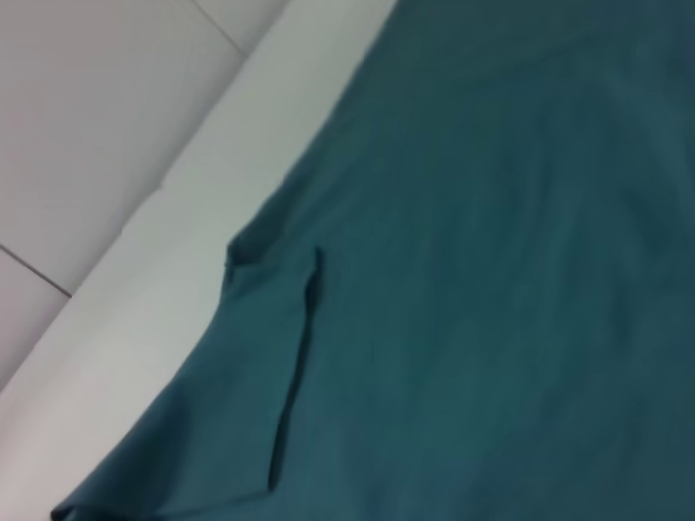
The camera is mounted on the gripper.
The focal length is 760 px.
Question: How far is it from the spot at pixel <237, 511> over to the spot at pixel <135, 344>?
A) 38 millimetres
B) 145 millimetres
C) 74 millimetres
D) 284 millimetres
Answer: D) 284 millimetres

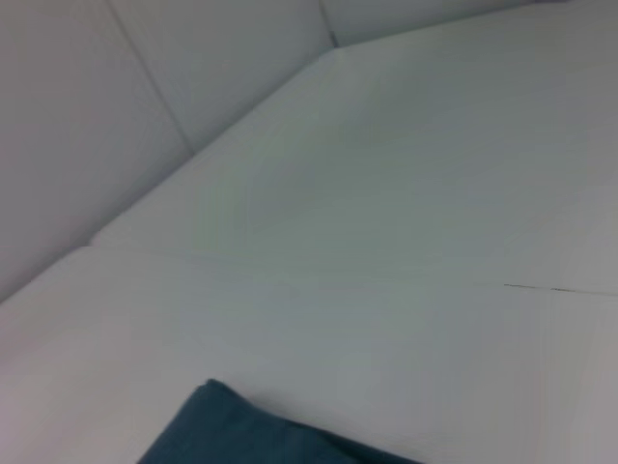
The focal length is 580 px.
Question: How far is it from the spot at pixel <15, 258> over to the spot at pixel <327, 299>?
A) 465 millimetres
B) 313 millimetres
C) 211 millimetres
D) 142 millimetres
Answer: A) 465 millimetres

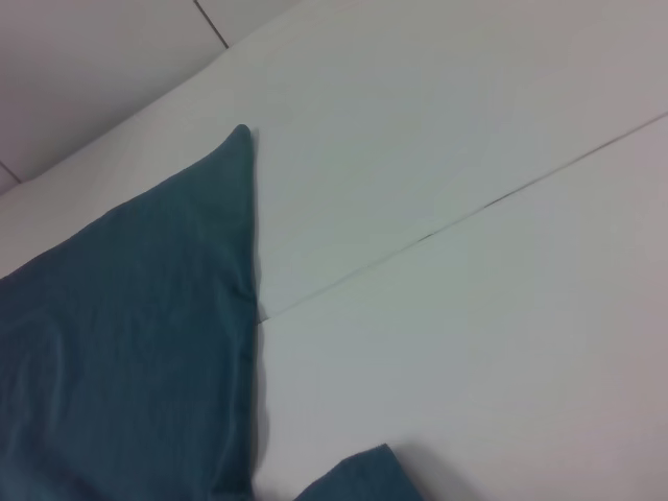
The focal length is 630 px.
Question: How far is it from the spot at pixel <48, 49> over to the spot at pixel <176, 406>?
A) 662 millimetres
B) 159 millimetres
C) 325 millimetres
Answer: A) 662 millimetres

